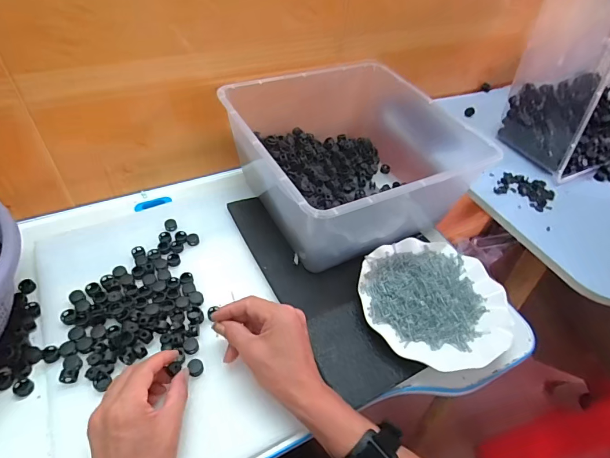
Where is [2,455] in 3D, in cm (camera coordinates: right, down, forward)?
(-28.9, 21.6, 36.1)

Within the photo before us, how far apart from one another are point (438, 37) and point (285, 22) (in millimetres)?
488

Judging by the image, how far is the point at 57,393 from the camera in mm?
394

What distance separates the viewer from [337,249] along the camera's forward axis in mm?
492

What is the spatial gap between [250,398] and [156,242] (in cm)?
25.0

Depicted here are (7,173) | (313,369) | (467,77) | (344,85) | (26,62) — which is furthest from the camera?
(467,77)

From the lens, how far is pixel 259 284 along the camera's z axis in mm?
499

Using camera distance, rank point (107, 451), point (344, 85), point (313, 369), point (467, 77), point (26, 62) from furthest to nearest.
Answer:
point (467, 77) → point (344, 85) → point (26, 62) → point (313, 369) → point (107, 451)

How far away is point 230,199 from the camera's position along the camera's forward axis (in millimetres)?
593

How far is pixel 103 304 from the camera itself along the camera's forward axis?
45.7 cm

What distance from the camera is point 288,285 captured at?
49.6 centimetres

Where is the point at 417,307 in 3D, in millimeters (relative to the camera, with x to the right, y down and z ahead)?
(136, 95, 455)

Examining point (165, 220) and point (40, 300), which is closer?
point (40, 300)

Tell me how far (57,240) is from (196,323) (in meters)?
0.25

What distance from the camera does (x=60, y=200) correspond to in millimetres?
570

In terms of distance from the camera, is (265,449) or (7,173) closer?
(265,449)

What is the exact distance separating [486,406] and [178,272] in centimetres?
98.3

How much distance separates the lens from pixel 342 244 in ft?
1.63

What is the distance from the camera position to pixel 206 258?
52.2 centimetres

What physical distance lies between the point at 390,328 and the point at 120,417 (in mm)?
286

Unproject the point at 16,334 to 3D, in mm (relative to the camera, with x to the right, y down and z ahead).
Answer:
(-328, 120, 428)

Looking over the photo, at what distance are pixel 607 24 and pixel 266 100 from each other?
0.61m

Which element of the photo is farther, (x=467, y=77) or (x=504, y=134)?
(x=467, y=77)
